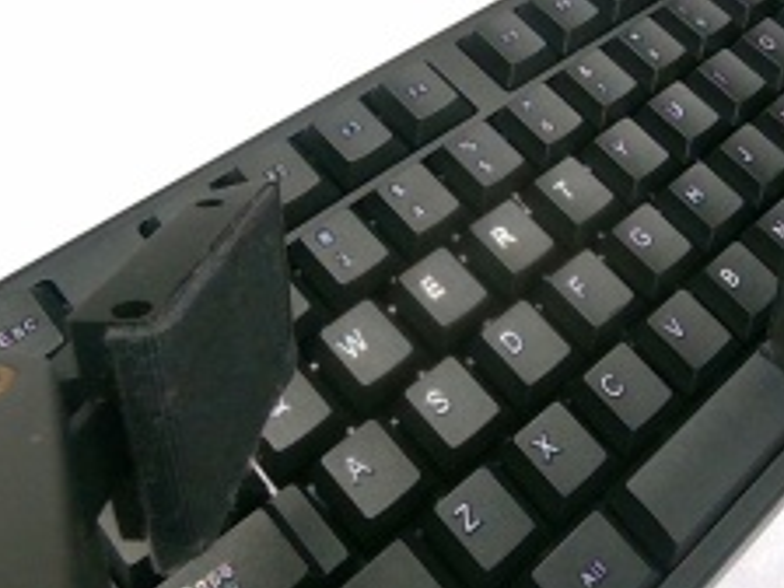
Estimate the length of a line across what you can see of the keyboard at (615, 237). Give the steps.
Physical size ≈ 13.3 cm
Edge pixels: (483, 7), (772, 511)
Size in the image = √((772 − 483)² + (511 − 7)²) = 581 px
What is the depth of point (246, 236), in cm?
9.4
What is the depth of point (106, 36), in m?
0.19
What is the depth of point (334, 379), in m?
0.14
